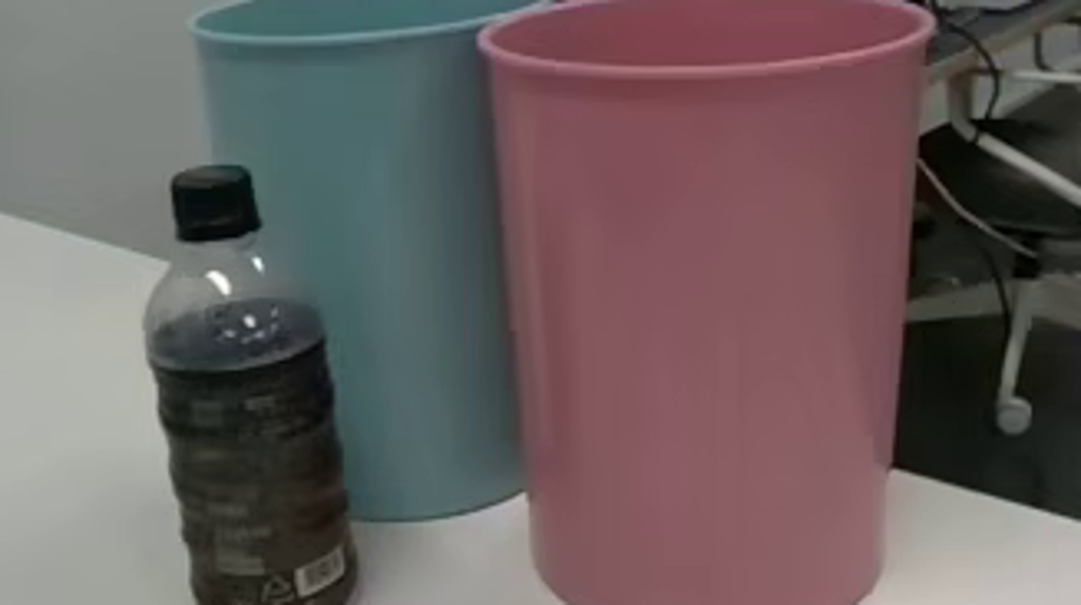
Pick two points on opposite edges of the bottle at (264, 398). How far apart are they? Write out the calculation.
True span ≈ 6.5 cm
Endpoints: (161, 418), (333, 385)
Span in pixels = √((333 − 161)² + (418 − 385)²) = 175 px
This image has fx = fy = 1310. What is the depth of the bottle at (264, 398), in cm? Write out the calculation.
Depth = focal length × true span ÷ span in pixels = 1310 × 6.5 ÷ 175 = 48.7 cm
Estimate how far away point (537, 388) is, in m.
0.500
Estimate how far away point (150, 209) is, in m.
1.891
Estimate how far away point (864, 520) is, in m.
0.499
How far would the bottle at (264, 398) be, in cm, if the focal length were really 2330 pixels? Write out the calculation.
Depth = focal length × true span ÷ span in pixels = 2330 × 6.5 ÷ 175 = 86.5 cm
